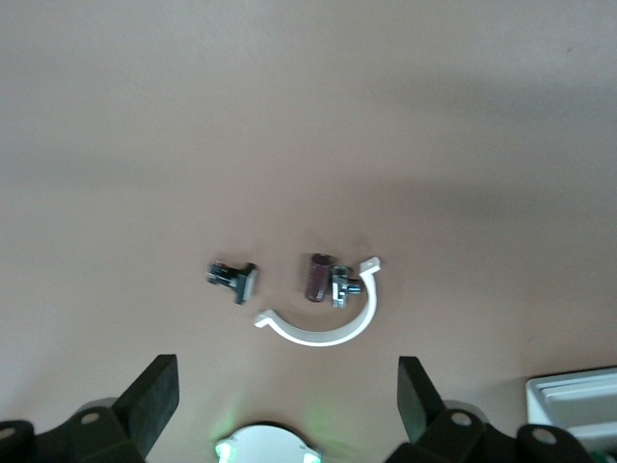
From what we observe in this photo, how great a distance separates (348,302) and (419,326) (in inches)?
4.44

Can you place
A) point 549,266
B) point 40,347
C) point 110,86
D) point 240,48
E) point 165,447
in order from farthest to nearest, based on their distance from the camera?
point 165,447 > point 40,347 > point 549,266 > point 110,86 > point 240,48

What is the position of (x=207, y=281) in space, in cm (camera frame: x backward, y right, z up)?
(-51.6, -14.4, -6.3)

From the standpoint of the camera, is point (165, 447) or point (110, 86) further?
point (165, 447)

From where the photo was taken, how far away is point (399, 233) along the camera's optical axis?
1.586ft

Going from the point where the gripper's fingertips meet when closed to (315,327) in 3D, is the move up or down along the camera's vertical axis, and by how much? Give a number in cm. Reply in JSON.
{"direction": "down", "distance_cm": 7.6}

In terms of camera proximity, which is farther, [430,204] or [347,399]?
[347,399]

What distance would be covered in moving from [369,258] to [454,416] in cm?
39.8

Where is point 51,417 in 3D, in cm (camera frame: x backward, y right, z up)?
(-70.1, -49.2, -34.3)

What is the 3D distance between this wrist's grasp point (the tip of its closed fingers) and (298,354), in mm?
443

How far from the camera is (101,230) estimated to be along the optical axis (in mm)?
513

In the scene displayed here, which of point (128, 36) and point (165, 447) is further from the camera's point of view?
point (165, 447)

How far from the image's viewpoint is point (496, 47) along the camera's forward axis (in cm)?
38.2

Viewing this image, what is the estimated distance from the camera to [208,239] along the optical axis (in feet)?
1.666

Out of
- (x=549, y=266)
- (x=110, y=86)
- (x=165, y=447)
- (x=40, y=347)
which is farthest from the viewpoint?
(x=165, y=447)

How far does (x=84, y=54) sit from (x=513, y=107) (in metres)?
0.479

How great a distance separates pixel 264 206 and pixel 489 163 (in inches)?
10.87

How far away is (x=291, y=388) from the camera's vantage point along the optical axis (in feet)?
2.043

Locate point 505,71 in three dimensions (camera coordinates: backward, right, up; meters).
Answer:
(-0.391, 0.205, 0.173)

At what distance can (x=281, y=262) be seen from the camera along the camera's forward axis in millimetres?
516

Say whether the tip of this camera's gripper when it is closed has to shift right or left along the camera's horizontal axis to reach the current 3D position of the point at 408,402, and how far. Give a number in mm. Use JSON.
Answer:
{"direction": "right", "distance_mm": 46}

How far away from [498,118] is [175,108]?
1.205ft

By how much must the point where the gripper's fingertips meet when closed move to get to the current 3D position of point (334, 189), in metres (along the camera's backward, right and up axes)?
(-0.299, 0.038, 0.119)

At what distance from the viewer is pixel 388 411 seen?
631 mm

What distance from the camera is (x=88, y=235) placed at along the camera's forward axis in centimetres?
51.9

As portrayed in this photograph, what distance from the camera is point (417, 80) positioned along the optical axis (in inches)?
15.80

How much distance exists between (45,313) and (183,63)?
0.458 m
